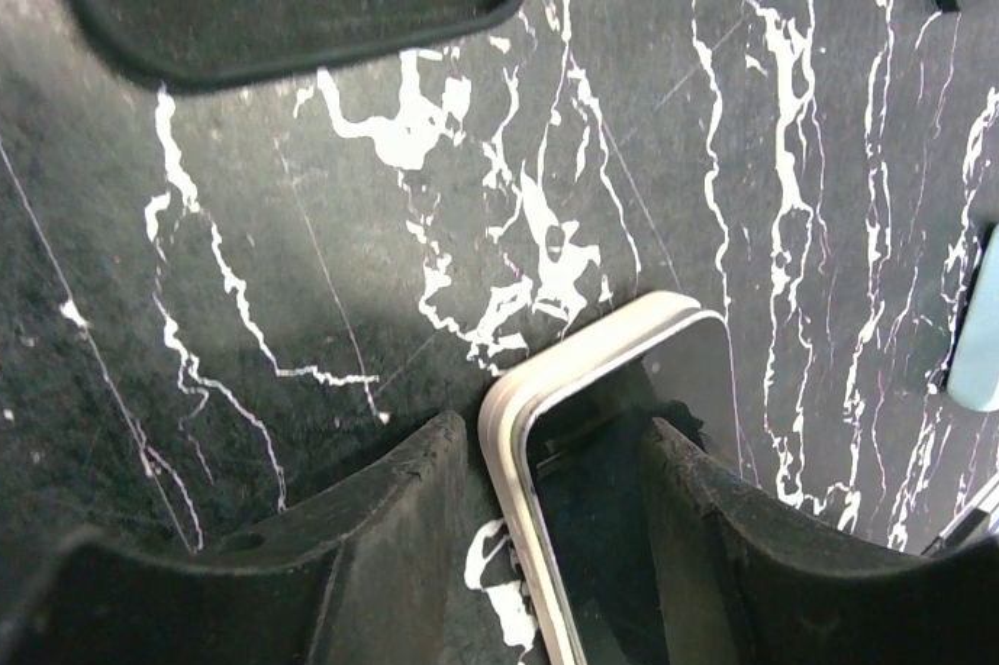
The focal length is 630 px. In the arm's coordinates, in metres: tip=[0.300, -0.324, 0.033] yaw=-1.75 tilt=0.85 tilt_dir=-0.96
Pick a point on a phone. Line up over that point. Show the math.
Phone: pixel (641, 368)
Going straight down, the gripper lands at: (550, 428)
Error right in the picture ≈ 0.028 m
Error up in the picture ≈ 0.010 m
Picture right, in the arm's axes = (cos(yaw), sin(yaw)) = (cos(-1.75), sin(-1.75)) = (-0.178, -0.984)
Picture up, in the arm's axes = (-sin(yaw), cos(yaw)) = (0.984, -0.178)
Move = error right × picture right + error up × picture up = 0.028 × (-0.178, -0.984) + 0.010 × (0.984, -0.178) = (0.005, -0.029) m
Target = tip + move = (0.300, -0.324) + (0.005, -0.029) = (0.305, -0.353) m
Length of the move = √(0.005² + (-0.029)²) = 0.029 m
Already lined up (within 0.02 m)? 0.029 ≥ 0.02, so no
